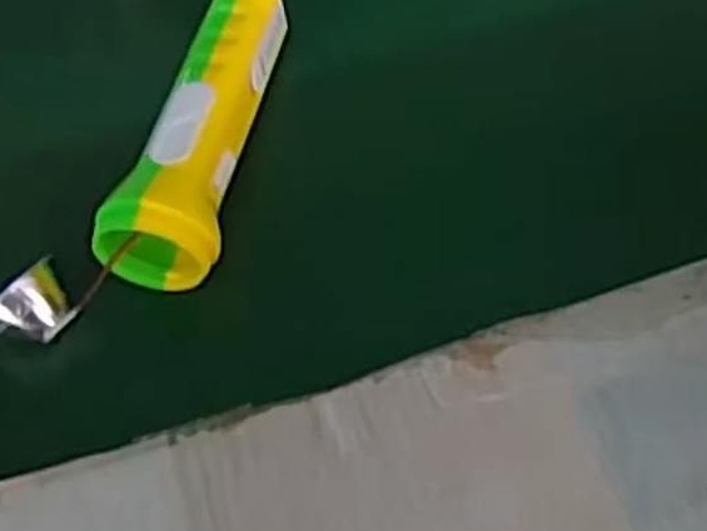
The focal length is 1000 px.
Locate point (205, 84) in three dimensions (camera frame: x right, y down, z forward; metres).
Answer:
(-0.067, -0.084, 0.471)

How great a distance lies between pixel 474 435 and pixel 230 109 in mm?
190

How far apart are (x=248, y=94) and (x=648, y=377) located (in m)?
0.230

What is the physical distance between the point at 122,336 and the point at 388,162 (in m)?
0.241

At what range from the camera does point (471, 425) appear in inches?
15.98

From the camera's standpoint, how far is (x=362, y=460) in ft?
1.328

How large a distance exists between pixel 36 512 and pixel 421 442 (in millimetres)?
145

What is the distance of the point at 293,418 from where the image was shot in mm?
421

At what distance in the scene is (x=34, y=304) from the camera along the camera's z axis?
0.449 meters

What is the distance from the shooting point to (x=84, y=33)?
0.789 meters

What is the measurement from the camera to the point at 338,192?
0.627 metres

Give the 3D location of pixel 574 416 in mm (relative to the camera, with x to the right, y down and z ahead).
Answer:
(89, 60, 400)

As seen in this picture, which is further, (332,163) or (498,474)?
(332,163)

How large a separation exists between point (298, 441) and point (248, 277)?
0.155 metres

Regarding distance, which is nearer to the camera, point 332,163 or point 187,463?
point 187,463

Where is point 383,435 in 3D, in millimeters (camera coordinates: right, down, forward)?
(13, 66, 410)

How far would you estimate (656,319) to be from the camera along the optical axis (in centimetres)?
42.1

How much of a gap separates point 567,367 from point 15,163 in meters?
0.427

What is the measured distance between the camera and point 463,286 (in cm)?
71.2

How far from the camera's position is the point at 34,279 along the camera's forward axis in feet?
1.472
